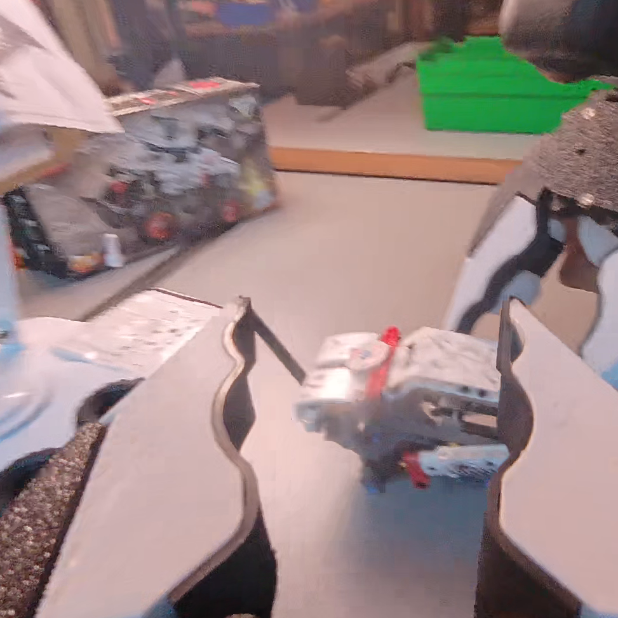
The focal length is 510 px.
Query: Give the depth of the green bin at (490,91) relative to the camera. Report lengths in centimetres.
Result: approx. 72.4 cm
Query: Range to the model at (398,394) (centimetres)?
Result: approx. 23.1 cm
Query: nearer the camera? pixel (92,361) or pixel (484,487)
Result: pixel (484,487)
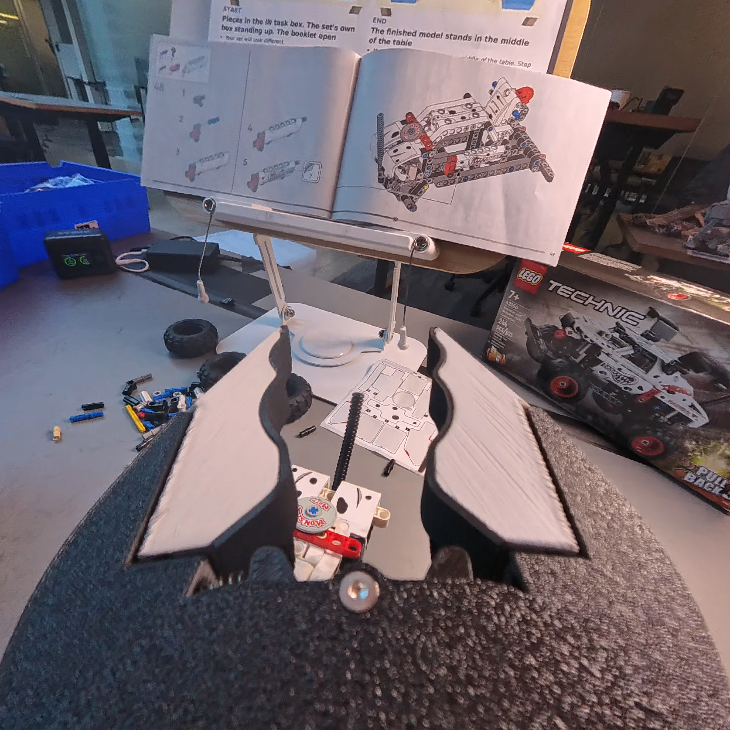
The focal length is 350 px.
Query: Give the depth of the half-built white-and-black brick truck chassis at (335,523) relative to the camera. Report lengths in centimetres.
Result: approx. 17.4 cm
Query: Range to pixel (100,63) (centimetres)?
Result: approx. 455.0 cm
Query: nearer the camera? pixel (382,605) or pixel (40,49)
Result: pixel (382,605)
